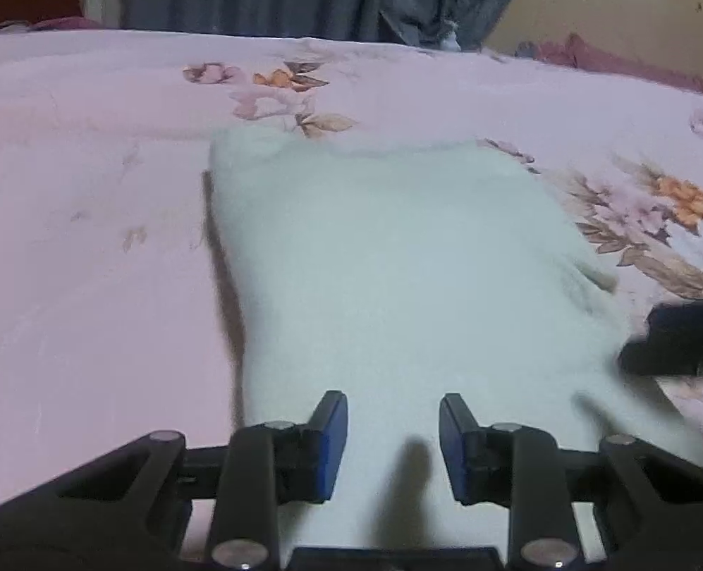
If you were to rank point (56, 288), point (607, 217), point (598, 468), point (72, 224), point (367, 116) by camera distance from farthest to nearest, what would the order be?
point (367, 116), point (607, 217), point (72, 224), point (56, 288), point (598, 468)

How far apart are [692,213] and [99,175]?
484 millimetres

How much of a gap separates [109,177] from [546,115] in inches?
16.11

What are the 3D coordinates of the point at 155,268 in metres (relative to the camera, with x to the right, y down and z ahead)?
(-0.107, -0.009, 0.273)

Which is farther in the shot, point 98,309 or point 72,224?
point 72,224

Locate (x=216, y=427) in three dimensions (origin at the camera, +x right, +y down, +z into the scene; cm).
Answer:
(-5.8, 6.0, 21.3)

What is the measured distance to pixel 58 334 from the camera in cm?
23.4

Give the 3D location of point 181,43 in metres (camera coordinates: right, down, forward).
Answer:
(-0.185, -0.255, 0.498)

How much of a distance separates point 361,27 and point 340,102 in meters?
1.215

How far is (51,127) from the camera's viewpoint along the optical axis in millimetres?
350

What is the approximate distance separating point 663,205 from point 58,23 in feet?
5.232

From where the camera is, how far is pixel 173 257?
0.919 ft

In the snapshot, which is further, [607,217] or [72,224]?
[607,217]

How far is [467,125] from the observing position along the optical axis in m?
0.440

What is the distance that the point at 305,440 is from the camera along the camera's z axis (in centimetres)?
11.3

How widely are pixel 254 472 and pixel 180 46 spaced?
51.2cm

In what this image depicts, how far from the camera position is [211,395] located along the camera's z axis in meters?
0.225

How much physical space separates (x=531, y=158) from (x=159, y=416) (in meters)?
0.351

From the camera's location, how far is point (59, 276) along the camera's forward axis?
0.259 metres

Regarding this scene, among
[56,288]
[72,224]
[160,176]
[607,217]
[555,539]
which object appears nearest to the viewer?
[555,539]

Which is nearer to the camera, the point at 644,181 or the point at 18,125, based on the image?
the point at 18,125

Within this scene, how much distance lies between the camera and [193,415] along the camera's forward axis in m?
0.216

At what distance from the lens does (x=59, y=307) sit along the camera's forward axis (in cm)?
24.5
